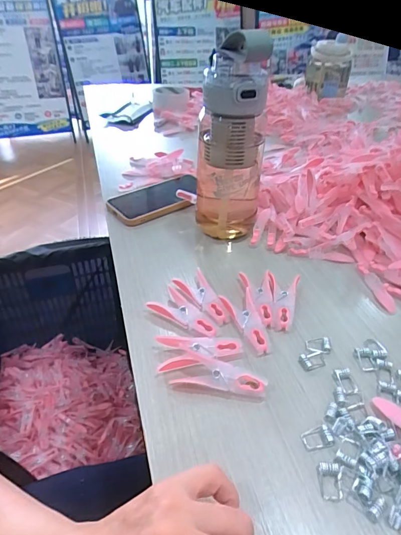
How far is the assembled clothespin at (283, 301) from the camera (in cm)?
39.4
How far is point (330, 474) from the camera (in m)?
0.258
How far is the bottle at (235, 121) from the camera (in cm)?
43.9
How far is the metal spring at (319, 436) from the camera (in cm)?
28.3
